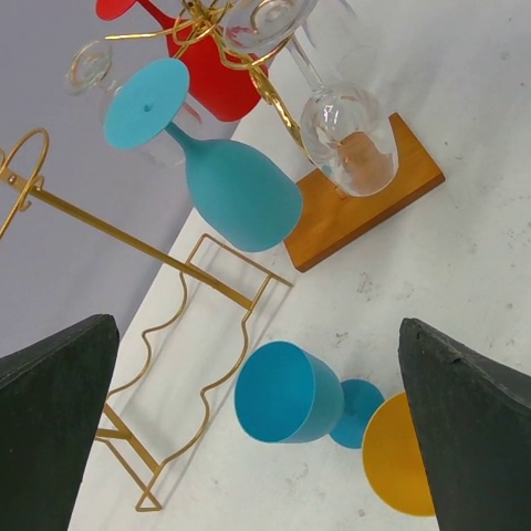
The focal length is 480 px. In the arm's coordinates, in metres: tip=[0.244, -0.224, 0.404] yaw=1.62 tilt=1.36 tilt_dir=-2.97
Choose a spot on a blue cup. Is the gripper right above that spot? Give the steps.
Blue cup: at (293, 384)
Where the gripper would land: (481, 443)
Offset right in the image ≈ -0.147 m
Offset up in the image ≈ 0.051 m
Image right, in the arm's axes = (cos(yaw), sin(yaw)) = (cos(1.62), sin(1.62)) = (-0.049, 0.999)
Image up, in the arm's axes = (-sin(yaw), cos(yaw)) = (-0.999, -0.049)
Move = offset right × image right + offset up × image up = -0.147 × (-0.049, 0.999) + 0.051 × (-0.999, -0.049) = (-0.044, -0.149) m
New position = tip + move = (0.244, -0.224) + (-0.044, -0.149) = (0.200, -0.373) m
Length of the move = √((-0.044)² + (-0.149)²) = 0.155 m
Lined up (within 0.02 m)? 0.155 ≥ 0.02, so no
